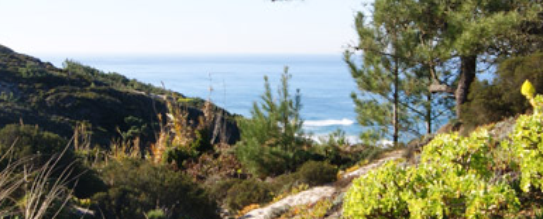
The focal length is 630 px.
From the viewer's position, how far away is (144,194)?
8255mm

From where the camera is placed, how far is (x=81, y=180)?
781 cm

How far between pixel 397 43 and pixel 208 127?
541 cm

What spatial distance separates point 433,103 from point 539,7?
188 inches

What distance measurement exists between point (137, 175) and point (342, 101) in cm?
4515

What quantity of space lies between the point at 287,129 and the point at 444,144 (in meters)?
8.29

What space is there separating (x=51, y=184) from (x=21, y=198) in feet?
3.29

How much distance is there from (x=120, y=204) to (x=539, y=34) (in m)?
9.18

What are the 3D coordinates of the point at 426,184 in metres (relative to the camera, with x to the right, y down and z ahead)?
(1.07, 0.51, 4.41)

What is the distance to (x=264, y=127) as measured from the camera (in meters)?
12.6

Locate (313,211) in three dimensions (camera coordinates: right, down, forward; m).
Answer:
(0.49, 1.18, 7.48)

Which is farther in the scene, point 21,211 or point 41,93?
point 41,93

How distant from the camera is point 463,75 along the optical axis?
13169mm

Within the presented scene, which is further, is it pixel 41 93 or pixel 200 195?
pixel 41 93

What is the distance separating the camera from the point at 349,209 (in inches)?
184

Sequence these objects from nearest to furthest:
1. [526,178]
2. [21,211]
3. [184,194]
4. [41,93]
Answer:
1. [526,178]
2. [21,211]
3. [184,194]
4. [41,93]

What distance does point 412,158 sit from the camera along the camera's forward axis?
9.19m

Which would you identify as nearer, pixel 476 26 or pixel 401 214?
pixel 401 214

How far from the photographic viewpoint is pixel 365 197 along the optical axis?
4517 mm

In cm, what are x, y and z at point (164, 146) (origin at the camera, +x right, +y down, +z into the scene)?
(-237, 80, 1386)

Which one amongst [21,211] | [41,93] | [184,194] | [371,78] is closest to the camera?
[21,211]

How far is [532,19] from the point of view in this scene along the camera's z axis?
1186 centimetres

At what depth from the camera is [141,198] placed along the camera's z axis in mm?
7943
